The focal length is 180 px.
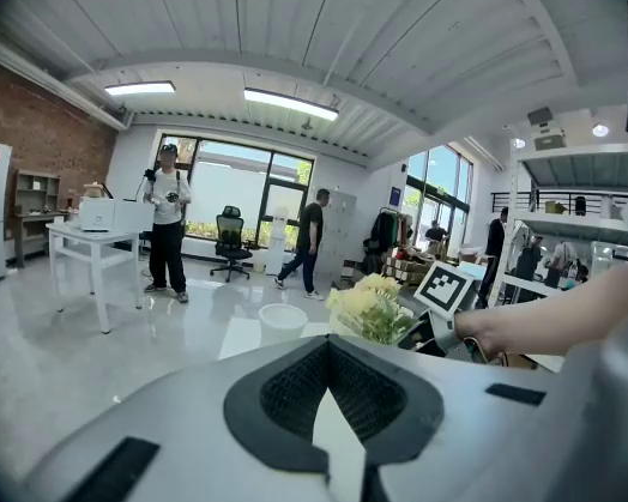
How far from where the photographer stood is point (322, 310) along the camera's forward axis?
2233 millimetres

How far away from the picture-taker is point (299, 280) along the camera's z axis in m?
3.20

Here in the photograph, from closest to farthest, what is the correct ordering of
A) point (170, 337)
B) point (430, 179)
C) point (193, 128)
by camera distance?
point (170, 337)
point (193, 128)
point (430, 179)

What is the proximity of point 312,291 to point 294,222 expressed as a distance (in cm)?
180.1

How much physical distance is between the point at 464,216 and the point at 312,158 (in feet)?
18.12

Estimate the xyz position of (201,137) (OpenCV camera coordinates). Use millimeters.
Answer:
(-2376, -2373, 3100)

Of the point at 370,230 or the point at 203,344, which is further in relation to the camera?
the point at 370,230

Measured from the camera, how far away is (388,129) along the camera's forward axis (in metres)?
2.46

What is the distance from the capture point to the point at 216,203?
3.44 meters

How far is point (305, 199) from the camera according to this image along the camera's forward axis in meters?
3.86

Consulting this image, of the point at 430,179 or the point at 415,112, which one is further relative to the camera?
the point at 430,179

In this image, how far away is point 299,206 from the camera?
387.4 cm

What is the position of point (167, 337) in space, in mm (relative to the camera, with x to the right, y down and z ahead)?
(-1197, 700, 1173)

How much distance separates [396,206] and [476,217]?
3.74 m

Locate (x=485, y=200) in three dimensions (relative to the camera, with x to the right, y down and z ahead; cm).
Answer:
(631.9, -185.8, 493.3)

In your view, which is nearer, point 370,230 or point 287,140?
point 287,140

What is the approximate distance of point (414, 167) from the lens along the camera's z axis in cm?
430.7

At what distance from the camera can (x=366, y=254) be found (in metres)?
3.91

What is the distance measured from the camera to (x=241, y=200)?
3.55 m

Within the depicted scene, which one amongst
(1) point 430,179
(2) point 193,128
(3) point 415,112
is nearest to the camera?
(3) point 415,112

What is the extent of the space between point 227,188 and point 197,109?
65.65 inches

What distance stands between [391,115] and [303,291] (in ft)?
8.93

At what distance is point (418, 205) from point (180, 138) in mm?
6095
